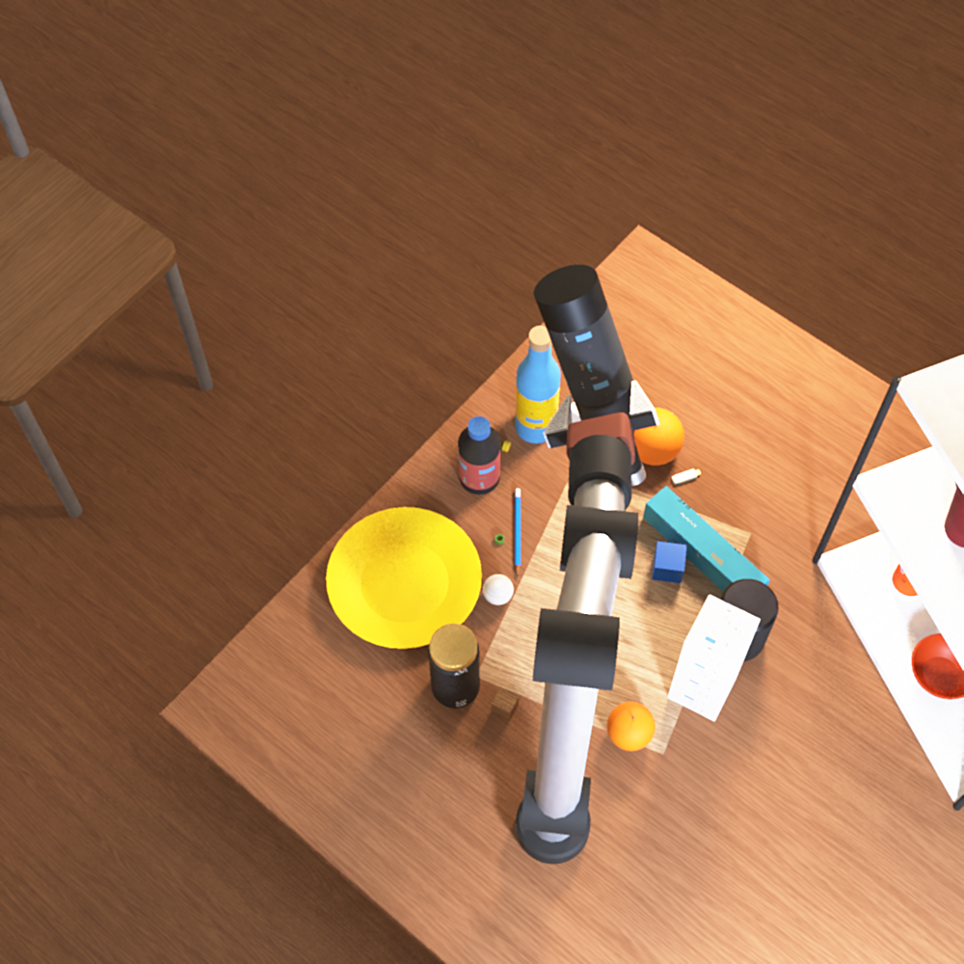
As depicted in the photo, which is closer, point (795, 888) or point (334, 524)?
point (795, 888)

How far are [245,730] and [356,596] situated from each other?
231mm

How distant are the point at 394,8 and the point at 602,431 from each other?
2278mm

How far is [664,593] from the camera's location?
6.631 feet

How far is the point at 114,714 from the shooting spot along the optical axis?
9.129 feet

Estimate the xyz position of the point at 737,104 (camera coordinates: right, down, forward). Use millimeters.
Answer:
(600, -885, 3490)

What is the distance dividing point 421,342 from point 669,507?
1.25 metres

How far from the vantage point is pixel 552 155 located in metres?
3.42

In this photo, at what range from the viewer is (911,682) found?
76.56 inches

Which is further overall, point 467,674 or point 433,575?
point 433,575

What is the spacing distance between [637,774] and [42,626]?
1.43 metres

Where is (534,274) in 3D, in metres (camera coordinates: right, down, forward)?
(0.115, -0.455, 3.260)

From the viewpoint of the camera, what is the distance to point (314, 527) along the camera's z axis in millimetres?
2967

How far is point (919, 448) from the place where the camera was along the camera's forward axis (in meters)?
2.13

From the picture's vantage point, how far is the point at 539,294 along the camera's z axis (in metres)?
1.69

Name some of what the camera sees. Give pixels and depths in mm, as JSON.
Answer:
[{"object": "block", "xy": [505, 704], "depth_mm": 1913}, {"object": "box", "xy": [712, 656], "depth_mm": 1774}]

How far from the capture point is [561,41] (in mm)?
3587

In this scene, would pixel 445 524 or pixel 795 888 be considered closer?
pixel 795 888
